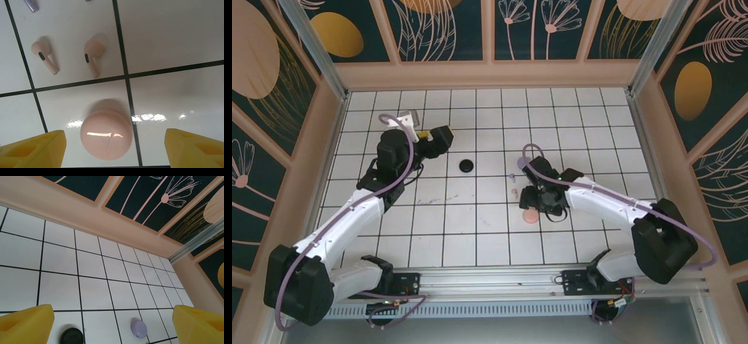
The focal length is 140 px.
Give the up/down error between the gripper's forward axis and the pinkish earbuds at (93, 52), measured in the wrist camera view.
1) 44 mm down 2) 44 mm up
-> 2
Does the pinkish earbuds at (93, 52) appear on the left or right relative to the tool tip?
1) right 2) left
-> 2
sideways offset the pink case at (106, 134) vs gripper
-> 7 mm left
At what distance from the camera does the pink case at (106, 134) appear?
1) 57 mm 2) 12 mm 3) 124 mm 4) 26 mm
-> 3
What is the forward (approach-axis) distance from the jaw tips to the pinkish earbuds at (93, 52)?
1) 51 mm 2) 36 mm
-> 1
